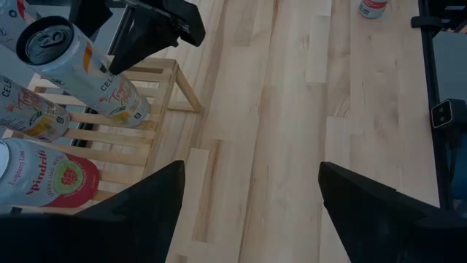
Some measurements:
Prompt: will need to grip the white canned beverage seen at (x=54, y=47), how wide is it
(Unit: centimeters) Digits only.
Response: 4.9

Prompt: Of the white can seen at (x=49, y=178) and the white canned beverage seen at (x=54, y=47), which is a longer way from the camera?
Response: white can

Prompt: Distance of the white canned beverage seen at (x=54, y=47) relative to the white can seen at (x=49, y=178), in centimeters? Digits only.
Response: 13.5

